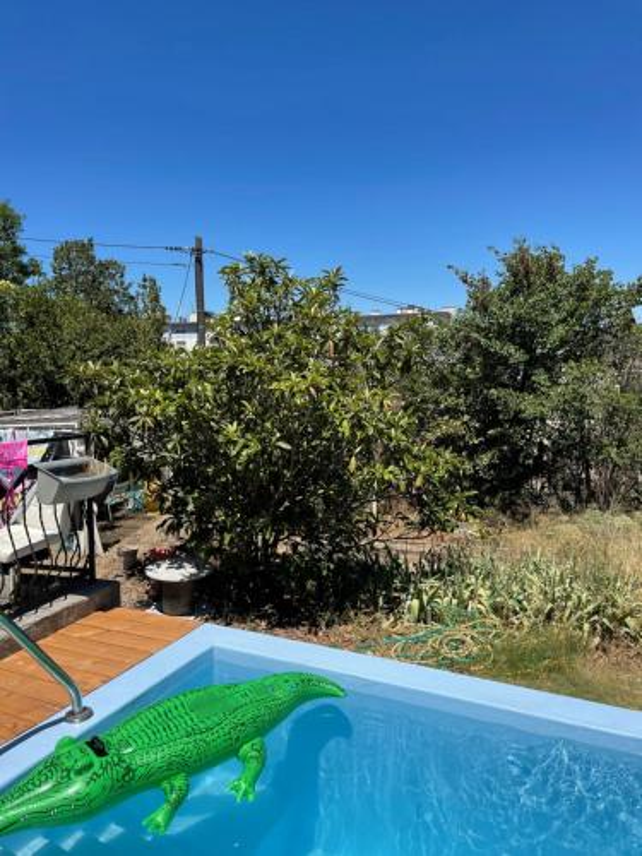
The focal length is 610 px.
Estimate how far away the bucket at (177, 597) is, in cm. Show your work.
Endpoints: (177, 582), (177, 616)
Real span ≈ 28.9 cm
Span in pixels = 616 - 582 = 34 px
Depth = focal length · real span / span in pixels = 610 · 28.9 / 34 = 518.5 cm
